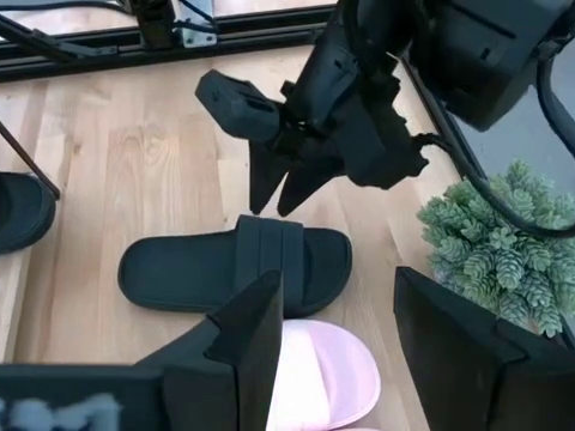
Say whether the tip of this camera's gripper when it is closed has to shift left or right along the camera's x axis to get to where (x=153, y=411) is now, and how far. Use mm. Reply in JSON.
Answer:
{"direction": "left", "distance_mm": 27}

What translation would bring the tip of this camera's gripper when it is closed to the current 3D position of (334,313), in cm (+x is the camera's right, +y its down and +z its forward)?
(3.5, 8.2, 29.0)

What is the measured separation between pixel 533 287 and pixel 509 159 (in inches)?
59.46

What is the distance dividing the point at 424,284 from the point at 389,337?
12.58 inches

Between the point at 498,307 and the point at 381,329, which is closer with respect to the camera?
the point at 498,307

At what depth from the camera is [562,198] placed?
308 millimetres

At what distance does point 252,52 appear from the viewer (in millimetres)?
621

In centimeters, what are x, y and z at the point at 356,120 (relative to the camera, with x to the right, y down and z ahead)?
(4.5, -6.2, 25.1)

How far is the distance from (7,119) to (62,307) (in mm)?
314

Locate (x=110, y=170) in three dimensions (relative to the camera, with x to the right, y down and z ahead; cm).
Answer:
(-22.6, -5.7, 50.2)

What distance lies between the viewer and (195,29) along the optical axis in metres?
0.602

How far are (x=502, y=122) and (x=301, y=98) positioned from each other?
1.739m

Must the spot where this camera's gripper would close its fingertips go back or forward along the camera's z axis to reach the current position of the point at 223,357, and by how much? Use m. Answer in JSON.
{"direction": "back", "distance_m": 0.049}

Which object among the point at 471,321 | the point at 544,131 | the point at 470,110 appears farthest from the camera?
the point at 544,131

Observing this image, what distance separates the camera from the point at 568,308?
11.43 inches

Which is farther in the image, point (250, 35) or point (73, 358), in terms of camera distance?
point (250, 35)

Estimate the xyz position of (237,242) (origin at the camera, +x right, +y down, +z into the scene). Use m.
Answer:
(-0.048, 0.026, 0.380)

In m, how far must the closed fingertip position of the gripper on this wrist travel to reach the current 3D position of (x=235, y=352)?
0.053

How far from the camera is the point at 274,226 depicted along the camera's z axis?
0.397m

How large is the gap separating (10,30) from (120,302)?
1.371 ft

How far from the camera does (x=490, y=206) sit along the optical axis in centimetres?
31.5

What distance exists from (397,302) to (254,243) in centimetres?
28.8

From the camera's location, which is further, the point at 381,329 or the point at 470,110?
the point at 381,329

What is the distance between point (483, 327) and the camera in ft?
0.223

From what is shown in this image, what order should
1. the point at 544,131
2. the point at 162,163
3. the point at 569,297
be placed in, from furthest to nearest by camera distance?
the point at 544,131
the point at 162,163
the point at 569,297

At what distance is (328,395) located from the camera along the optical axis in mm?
328

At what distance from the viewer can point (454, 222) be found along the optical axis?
33.2 centimetres
